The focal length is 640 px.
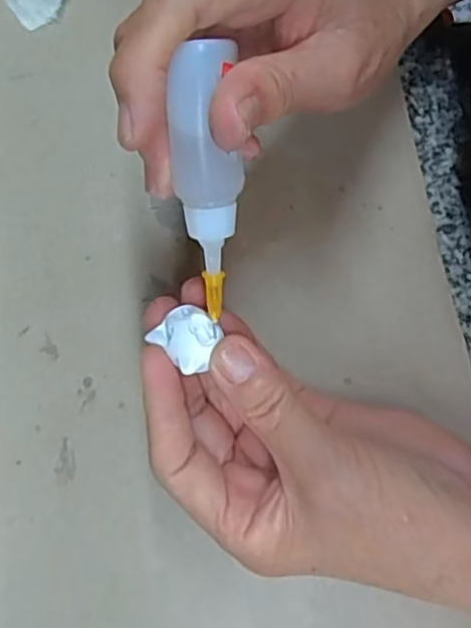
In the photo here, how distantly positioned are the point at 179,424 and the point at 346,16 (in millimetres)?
150

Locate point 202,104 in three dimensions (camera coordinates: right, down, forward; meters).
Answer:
(-0.010, -0.062, 0.182)

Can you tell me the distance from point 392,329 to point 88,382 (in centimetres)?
14.0

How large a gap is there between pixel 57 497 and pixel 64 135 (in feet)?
0.575

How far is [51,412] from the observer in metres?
0.293

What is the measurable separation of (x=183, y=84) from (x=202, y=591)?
0.210m

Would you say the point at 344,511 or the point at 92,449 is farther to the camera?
the point at 92,449

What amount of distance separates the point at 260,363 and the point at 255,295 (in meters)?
0.078

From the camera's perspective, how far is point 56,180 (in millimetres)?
316

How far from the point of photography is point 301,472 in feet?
0.715

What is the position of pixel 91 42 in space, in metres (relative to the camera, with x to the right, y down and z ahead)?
(-0.078, -0.146, 0.325)

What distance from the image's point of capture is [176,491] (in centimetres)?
23.6

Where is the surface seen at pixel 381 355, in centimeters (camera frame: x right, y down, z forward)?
(6.5, 1.7, 29.5)

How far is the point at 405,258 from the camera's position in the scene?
30.8cm

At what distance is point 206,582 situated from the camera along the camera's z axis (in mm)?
285

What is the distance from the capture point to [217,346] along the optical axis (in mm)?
227

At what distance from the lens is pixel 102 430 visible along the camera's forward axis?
0.957 feet

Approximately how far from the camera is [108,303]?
30.2 centimetres

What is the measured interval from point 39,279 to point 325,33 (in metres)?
0.178

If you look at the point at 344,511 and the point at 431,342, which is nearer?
the point at 344,511
